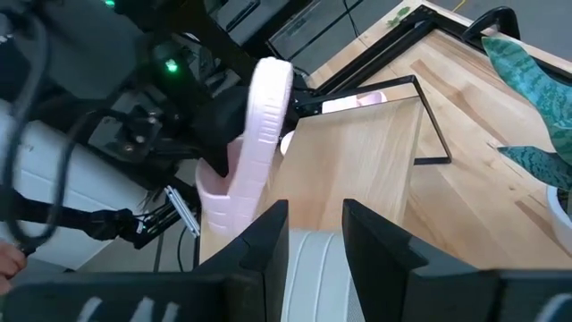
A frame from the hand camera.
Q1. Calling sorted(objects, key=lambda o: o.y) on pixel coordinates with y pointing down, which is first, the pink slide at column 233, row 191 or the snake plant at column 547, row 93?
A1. the snake plant

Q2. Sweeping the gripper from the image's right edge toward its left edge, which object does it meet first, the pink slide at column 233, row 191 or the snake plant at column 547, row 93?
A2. the snake plant

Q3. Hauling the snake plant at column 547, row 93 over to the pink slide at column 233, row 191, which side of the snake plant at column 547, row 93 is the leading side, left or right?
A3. left

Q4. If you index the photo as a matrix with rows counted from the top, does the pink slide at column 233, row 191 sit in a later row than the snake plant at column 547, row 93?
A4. yes

